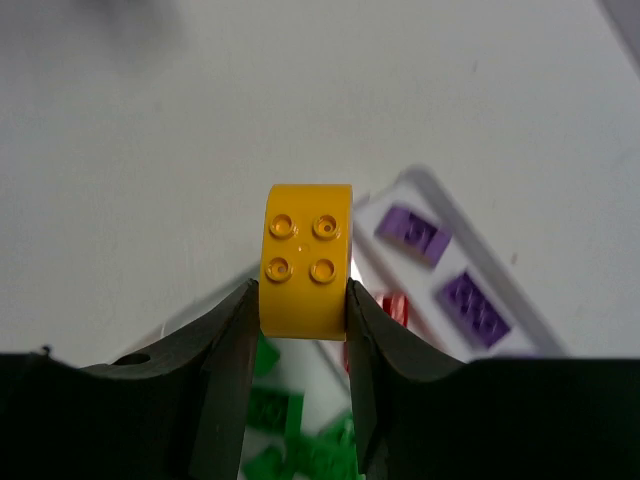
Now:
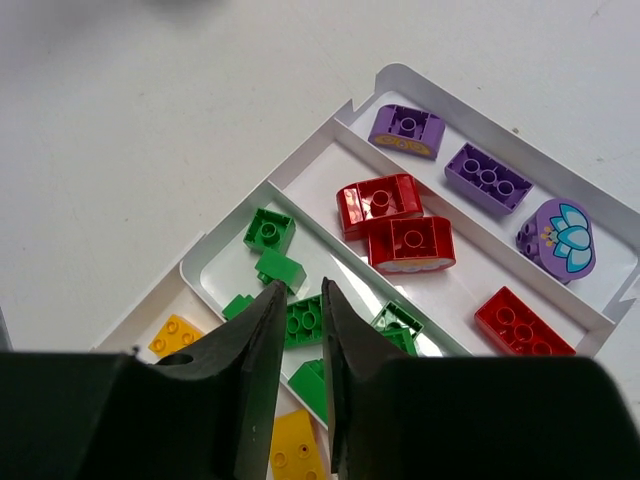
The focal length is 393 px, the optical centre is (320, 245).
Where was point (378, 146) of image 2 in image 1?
[382, 240]
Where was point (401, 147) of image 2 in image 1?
[404, 251]
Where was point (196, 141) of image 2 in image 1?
[204, 180]
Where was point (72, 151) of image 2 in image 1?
[72, 151]
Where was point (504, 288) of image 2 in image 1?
hidden
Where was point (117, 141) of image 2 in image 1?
[122, 154]
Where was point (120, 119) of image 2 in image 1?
[129, 130]
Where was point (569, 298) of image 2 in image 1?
hidden
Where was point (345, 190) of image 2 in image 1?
hidden
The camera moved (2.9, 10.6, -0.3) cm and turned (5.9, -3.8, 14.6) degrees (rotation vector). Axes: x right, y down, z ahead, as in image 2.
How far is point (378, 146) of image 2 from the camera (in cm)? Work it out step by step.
In image 1: (382, 240)
Lens distortion: small
With the camera's turn undone = (382, 240) rotated by (-5.9, 3.8, -14.6) degrees = (411, 261)
Parallax in y = 261 - 146 = 115 px
Pixels from centre = 261 - 245 = 16 px
Depth = (focal length * move down - pixels from centre * move ahead) / parallax = (393 * 10.6 - 16 * (-0.3)) / 115 = (4165.8 - (-4.8)) / 115 = 4170.6 / 115 = 36.3 cm
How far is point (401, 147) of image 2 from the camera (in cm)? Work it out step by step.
In image 1: (404, 251)
Lens distortion: small
With the camera's turn undone = (404, 251) rotated by (-5.9, 3.8, -14.6) degrees = (436, 266)
Parallax in y = 266 - 147 = 119 px
Pixels from centre = 266 - 245 = 21 px
Depth = (focal length * move down - pixels from centre * move ahead) / parallax = (393 * 10.6 - 21 * (-0.3)) / 119 = (4165.8 - (-6.3)) / 119 = 4172.1 / 119 = 35.1 cm
